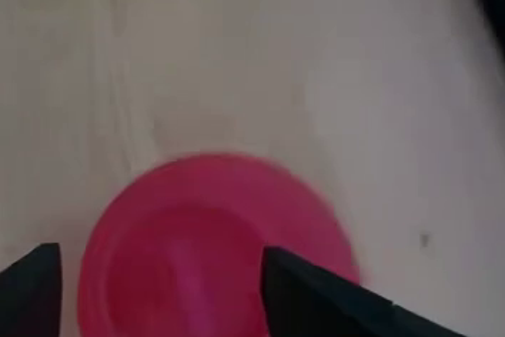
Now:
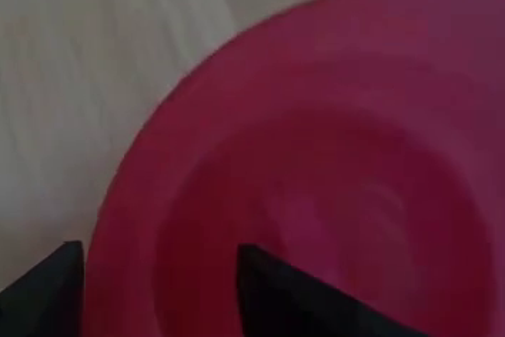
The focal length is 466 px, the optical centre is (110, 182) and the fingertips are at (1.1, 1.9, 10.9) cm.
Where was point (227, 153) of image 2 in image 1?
[148, 219]
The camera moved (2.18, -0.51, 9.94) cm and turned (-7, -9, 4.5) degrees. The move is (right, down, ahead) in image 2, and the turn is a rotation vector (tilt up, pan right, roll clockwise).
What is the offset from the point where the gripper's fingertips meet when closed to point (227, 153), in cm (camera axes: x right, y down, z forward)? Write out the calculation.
Match in image 1: (148, 219)
Lens distortion: small
Without the rotation = (148, 219) rotated by (7, 9, -4.5) degrees = (224, 156)
Parallax in x = 224 - 227 = -3 px, too small to triangulate
Depth ≈ 11.7 cm
Right of the camera = (x - centre x) * depth / focal length = (227 - 110) * 11.7 / 466 = 2.9 cm
Down from the camera = (y - centre y) * depth / focal length = (153 - 182) * 11.7 / 466 = -0.7 cm
From the fingertips = (right, down, depth) - fingertips = (2.9, -0.7, 11.7) - (1.1, 1.9, 10.9) = (1.8, -2.6, 0.8) cm
Between the fingers? no
